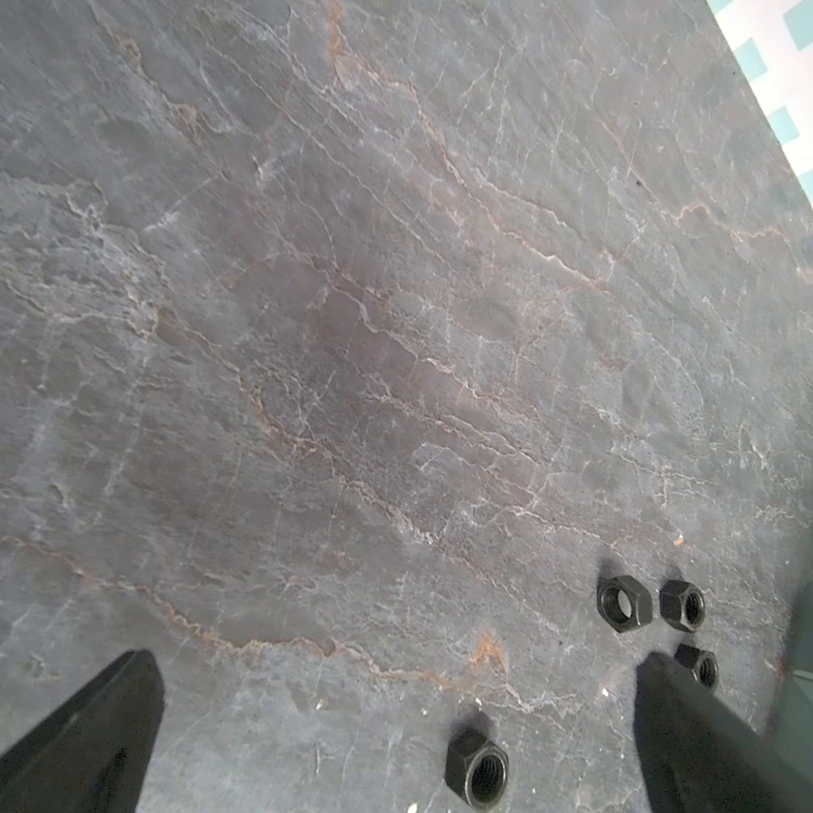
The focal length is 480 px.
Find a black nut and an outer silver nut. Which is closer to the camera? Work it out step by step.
Black nut: pixel (479, 766), depth: about 18.1 cm
Outer silver nut: pixel (679, 596), depth: about 24.2 cm
Comparison: 18.1 < 24.2
Answer: black nut
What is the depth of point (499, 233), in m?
0.225
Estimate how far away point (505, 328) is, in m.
0.220
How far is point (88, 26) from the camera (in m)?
0.149
